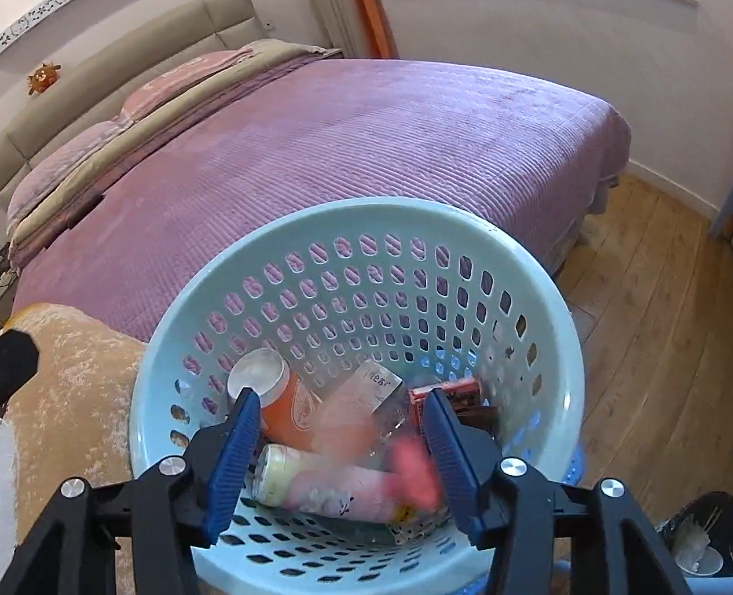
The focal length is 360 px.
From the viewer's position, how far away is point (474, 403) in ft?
0.895

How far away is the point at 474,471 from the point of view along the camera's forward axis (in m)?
0.078

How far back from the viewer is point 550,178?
22.26 inches

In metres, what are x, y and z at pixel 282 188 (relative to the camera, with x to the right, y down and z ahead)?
(-0.156, -0.208, 0.643)

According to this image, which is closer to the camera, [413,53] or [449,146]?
[449,146]

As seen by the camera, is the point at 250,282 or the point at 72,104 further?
the point at 72,104

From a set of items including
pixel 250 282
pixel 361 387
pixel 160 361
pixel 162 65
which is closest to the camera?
pixel 160 361

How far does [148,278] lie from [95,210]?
2.407 feet

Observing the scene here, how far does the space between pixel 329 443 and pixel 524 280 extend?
8.72 inches

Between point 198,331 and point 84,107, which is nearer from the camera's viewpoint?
point 198,331

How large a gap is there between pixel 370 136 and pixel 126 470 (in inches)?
28.30

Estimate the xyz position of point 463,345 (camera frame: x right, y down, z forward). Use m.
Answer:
(0.084, 0.041, 0.300)

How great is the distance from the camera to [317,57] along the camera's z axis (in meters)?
1.457

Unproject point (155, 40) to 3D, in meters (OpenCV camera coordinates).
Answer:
(-1.126, -1.447, 1.320)

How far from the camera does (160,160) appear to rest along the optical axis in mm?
1050

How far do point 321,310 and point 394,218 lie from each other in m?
0.115

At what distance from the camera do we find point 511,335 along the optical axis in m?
0.219

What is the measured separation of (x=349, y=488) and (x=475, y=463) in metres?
0.201

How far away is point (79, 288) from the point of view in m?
0.655

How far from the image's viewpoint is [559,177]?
58.5cm

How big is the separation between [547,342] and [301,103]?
1.072 m

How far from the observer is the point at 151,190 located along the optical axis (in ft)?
2.888

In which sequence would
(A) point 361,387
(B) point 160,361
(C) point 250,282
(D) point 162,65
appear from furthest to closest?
(D) point 162,65
(A) point 361,387
(C) point 250,282
(B) point 160,361
